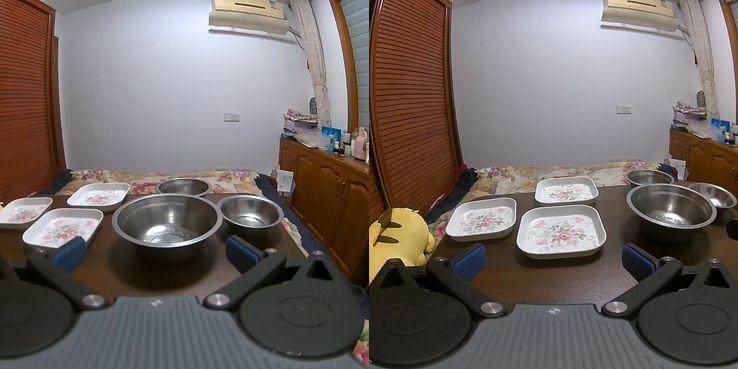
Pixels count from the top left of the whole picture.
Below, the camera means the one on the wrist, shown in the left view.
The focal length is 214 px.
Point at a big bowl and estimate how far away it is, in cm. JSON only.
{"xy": [167, 219], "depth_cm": 38.9}
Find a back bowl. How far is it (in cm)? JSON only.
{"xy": [183, 186], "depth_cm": 51.5}
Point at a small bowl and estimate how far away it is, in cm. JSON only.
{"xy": [251, 212], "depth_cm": 40.3}
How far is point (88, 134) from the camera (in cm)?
225.6
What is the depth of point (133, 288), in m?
0.247
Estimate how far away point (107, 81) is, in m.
2.023
